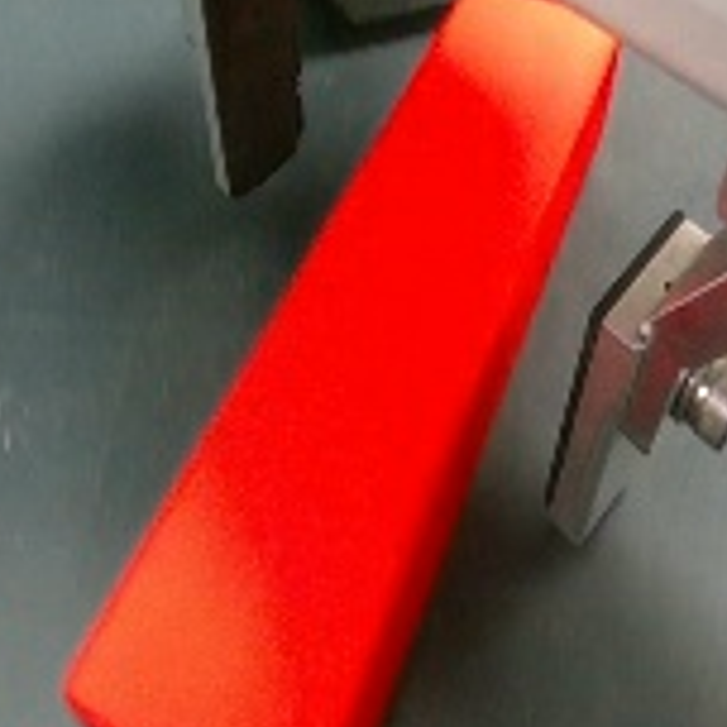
Judging by eye, the surface at (542, 480) is 0.14 metres from the camera.
The estimated depth of the surface at (719, 437) from the camera is 0.11 metres.
The surface at (11, 585) is at a depth of 0.14 metres.
Checking the surface at (585, 518) against the surface at (59, 404), the farther from the camera turns out to be the surface at (59, 404).
Looking through the camera, the surface at (480, 394) is about 0.13 metres away.
The z-distance from the camera to the surface at (332, 380) is 0.12 metres.
